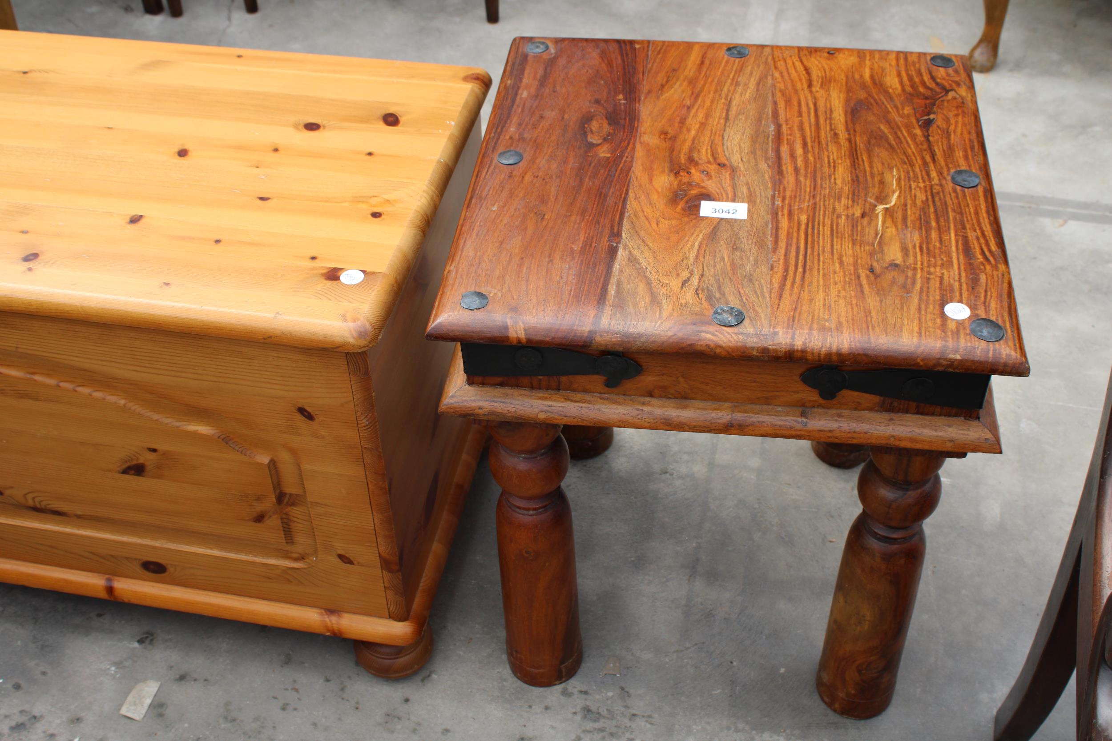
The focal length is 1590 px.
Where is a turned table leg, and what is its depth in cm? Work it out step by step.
Location: (877, 581)
Endpoints: (848, 717), (908, 450)
Apparent size = √((908 - 848)² + (717 - 450)²) = 274 px
True size ≈ 26.0 cm
Depth = focal length · true size / apparent size = 1590 · 26.0 / 274 = 150.9 cm
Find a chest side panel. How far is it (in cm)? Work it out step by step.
Location: (412, 412)
Endpoints: (392, 615), (475, 129)
Apparent size = √((475 - 392)² + (615 - 129)²) = 493 px
True size ≈ 50.1 cm
Depth = focal length · true size / apparent size = 1590 · 50.1 / 493 = 161.6 cm
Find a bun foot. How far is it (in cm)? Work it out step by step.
Location: (395, 657)
Endpoints: (356, 660), (432, 651)
Apparent size = √((432 - 356)² + (660 - 651)²) = 77 px
True size ≈ 8.0 cm
Depth = focal length · true size / apparent size = 1590 · 8.0 / 77 = 165.2 cm
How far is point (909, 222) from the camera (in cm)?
142.8
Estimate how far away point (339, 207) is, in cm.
150.4
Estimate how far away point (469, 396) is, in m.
1.399
